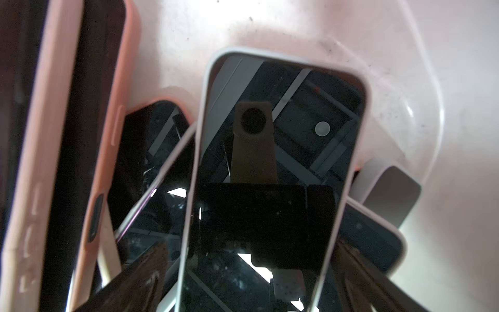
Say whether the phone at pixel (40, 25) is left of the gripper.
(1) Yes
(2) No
1
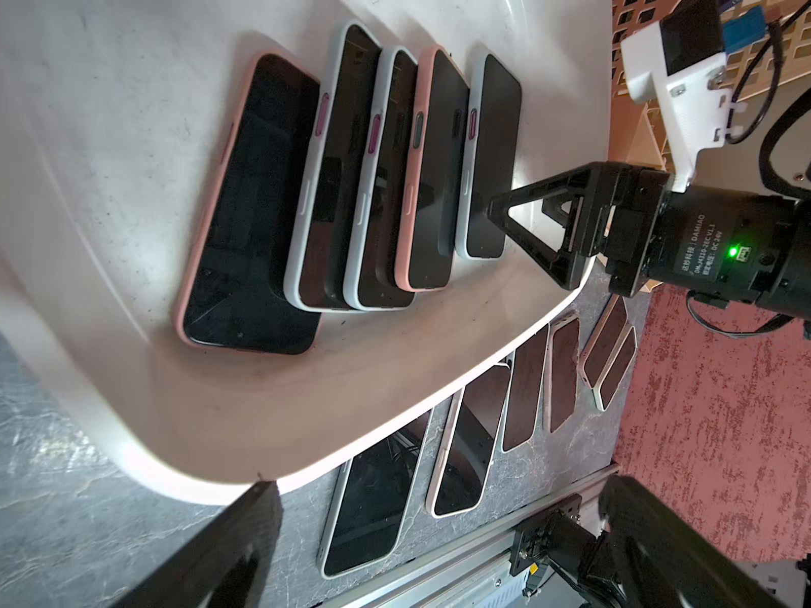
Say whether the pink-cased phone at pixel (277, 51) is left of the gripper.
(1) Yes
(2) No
1
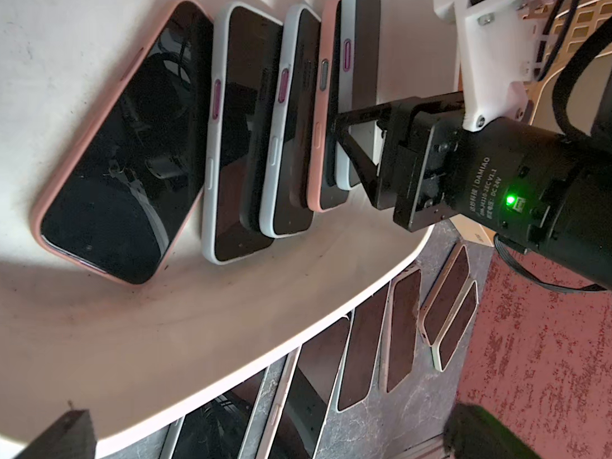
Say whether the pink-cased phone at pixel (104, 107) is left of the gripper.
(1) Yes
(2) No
1
